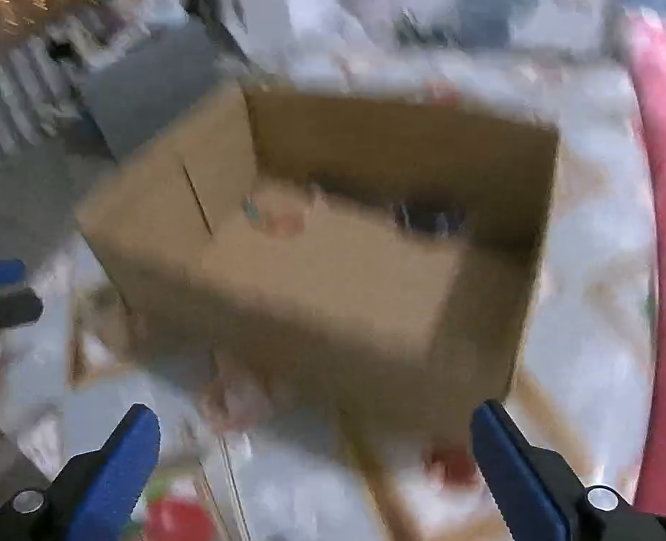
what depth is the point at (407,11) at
175.8 centimeters
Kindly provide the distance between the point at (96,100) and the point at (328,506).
166.4 centimeters
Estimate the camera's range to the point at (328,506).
22.2 centimeters
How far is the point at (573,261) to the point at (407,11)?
187.6 centimeters
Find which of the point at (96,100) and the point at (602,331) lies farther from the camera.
the point at (96,100)
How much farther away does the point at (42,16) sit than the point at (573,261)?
152.1 centimeters
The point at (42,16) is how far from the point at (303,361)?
275.9 centimeters
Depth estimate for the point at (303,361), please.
23.8 centimeters
